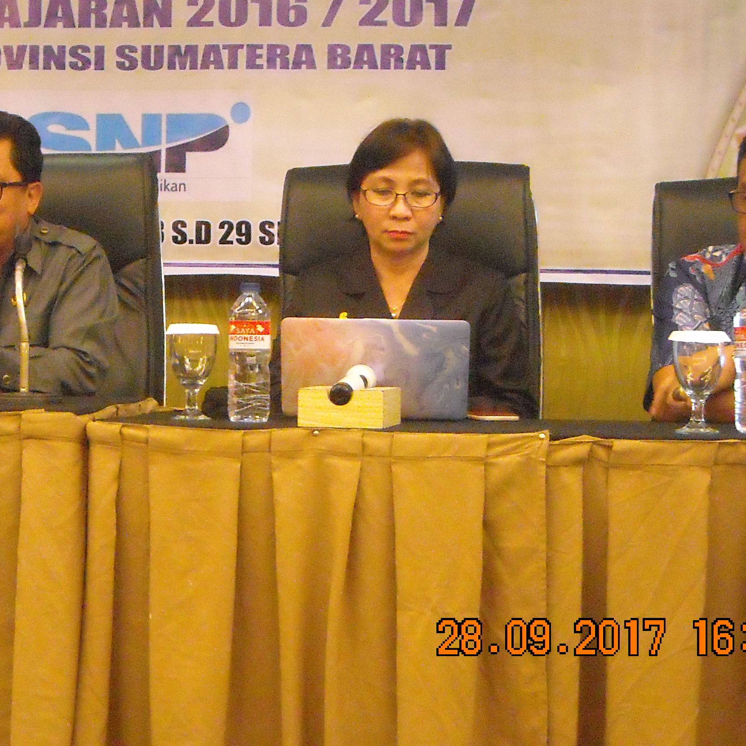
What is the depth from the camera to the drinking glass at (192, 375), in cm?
400.0
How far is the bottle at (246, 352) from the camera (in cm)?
390.0
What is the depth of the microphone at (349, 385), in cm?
385.0
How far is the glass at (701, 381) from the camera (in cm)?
369.0
